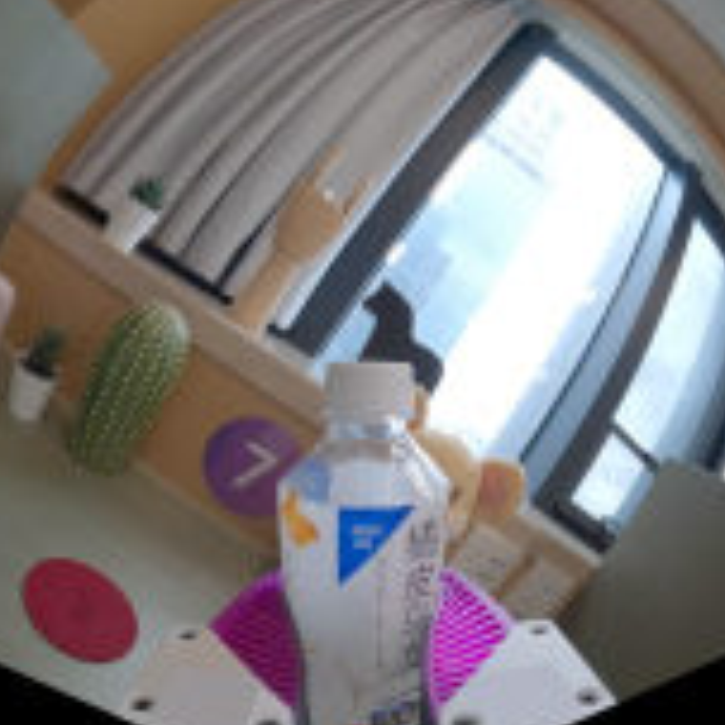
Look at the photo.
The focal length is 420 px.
Depth estimate for the point at (x=355, y=250), please. Use mm. Tell me briefly.
Maybe 929 millimetres.
please estimate depth for the point at (x=503, y=250)
Use mm. Tell me briefly.
Approximately 1092 millimetres.
the depth at the point at (x=579, y=250), in mm? Answer in a sentence.
Its depth is about 1142 millimetres.
Would the point at (x=202, y=364) be more than 600 millimetres from the camera in this shot?
No
how far away is the point at (x=474, y=426) from the camera in this shot
Use mm. Tell me briefly.
About 1139 millimetres.
Looking at this photo, what's the depth of the point at (x=121, y=469), in mm? Answer in a sentence.
It's about 397 millimetres away.
